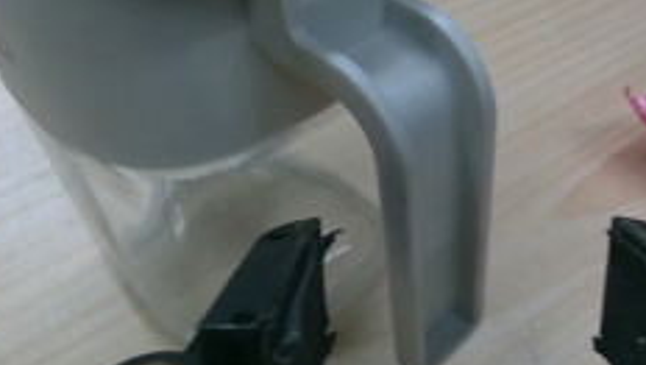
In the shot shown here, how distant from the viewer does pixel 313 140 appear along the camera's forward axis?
0.221 m

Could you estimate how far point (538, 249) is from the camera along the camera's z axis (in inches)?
6.93

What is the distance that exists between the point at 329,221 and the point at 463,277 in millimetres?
76

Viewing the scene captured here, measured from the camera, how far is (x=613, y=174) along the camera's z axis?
197 mm

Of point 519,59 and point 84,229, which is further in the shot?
point 519,59

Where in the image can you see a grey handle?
(427,171)

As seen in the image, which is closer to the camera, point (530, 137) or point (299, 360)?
point (299, 360)

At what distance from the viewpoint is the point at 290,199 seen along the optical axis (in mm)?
200

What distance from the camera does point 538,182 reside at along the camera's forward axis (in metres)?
0.197

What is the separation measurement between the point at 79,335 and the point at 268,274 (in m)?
0.104

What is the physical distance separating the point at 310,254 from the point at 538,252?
0.345 ft

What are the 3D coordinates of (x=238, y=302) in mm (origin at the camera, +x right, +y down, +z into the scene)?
(-11, 15, 79)

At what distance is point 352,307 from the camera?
0.548 ft

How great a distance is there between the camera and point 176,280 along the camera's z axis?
0.589ft

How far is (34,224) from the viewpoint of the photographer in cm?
20.0

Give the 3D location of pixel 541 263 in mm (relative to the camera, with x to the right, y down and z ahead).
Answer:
(65, 24, 172)

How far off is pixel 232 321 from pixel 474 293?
64mm

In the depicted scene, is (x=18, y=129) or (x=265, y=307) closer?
(x=265, y=307)
